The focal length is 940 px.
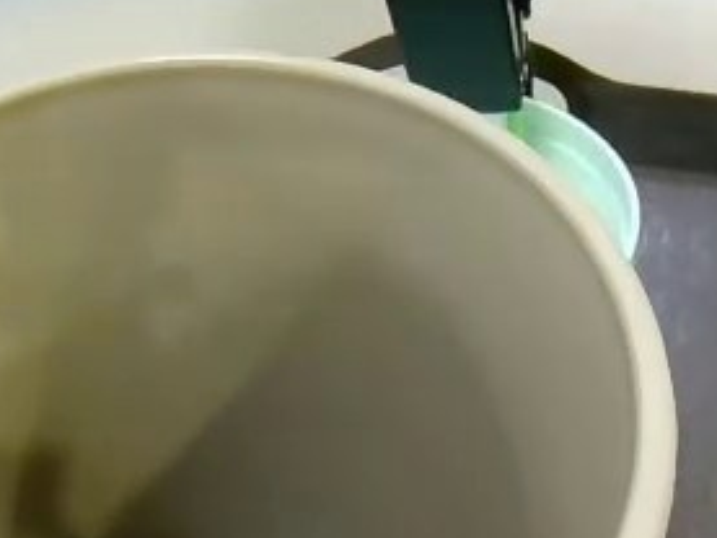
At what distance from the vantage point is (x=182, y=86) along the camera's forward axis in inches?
4.63

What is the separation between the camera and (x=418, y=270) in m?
0.119

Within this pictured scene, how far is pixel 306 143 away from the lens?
118 millimetres

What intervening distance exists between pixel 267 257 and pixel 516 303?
37 millimetres

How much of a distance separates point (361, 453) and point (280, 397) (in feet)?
0.049

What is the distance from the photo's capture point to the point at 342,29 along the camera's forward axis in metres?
0.447

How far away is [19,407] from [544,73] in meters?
0.264

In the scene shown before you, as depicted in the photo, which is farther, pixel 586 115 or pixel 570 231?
pixel 586 115

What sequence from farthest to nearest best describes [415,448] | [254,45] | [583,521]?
[254,45]
[415,448]
[583,521]

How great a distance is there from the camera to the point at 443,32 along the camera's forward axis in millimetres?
225

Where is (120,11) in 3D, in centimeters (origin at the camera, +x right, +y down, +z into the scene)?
(-12.8, -14.7, 50.4)

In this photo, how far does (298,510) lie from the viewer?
5.92 inches

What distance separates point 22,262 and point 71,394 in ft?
0.077

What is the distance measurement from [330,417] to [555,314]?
0.163 ft

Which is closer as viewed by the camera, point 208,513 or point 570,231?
point 570,231

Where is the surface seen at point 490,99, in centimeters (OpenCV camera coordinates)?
(3.4, -4.4, 23.8)

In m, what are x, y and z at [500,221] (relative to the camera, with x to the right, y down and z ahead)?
(0.016, -0.006, 0.106)

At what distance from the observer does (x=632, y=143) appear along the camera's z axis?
0.339 m

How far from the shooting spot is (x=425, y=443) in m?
0.131

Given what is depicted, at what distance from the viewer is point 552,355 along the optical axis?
0.103 metres

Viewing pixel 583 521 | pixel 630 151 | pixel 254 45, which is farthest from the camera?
pixel 254 45

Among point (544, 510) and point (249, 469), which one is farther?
point (249, 469)
